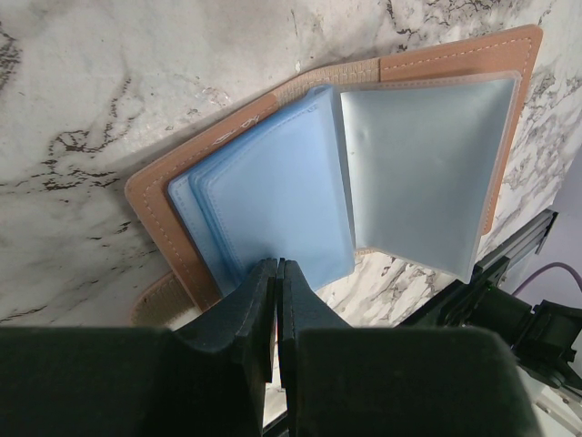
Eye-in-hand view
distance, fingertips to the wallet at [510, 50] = 11.9 centimetres
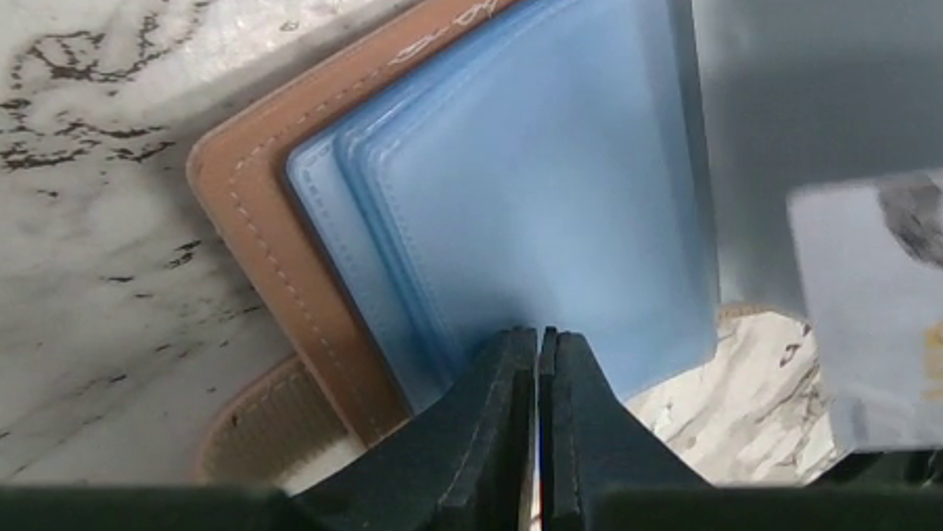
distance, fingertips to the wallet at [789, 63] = 6.7 centimetres
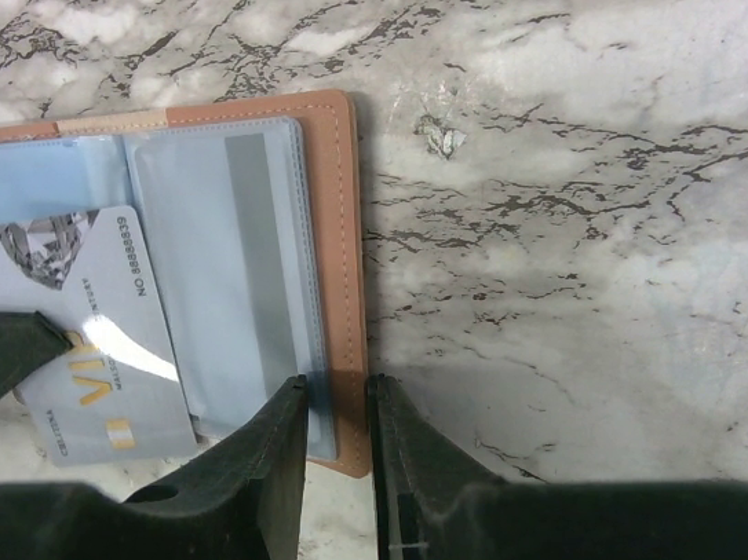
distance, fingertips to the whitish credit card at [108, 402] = 8.7 centimetres
